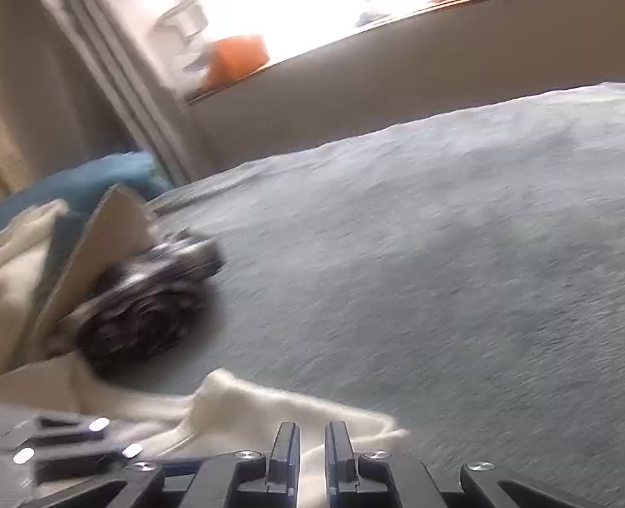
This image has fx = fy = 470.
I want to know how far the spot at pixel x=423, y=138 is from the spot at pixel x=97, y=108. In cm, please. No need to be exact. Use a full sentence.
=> The vector from the spot at pixel x=423, y=138 to the spot at pixel x=97, y=108 has a length of 129 centimeters.
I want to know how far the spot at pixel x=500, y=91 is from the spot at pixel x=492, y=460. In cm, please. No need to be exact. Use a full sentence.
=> The vector from the spot at pixel x=500, y=91 to the spot at pixel x=492, y=460 has a length of 122 centimeters.
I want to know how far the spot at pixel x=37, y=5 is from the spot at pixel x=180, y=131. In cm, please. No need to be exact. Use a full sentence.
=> The vector from the spot at pixel x=37, y=5 to the spot at pixel x=180, y=131 has a length of 78 centimeters.
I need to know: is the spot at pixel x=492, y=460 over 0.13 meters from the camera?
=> yes
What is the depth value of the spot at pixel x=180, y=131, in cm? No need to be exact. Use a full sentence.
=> From the lens, the spot at pixel x=180, y=131 is about 161 centimeters away.
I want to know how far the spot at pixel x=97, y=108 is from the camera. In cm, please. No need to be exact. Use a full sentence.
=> The distance between the lens and the spot at pixel x=97, y=108 is 148 centimeters.
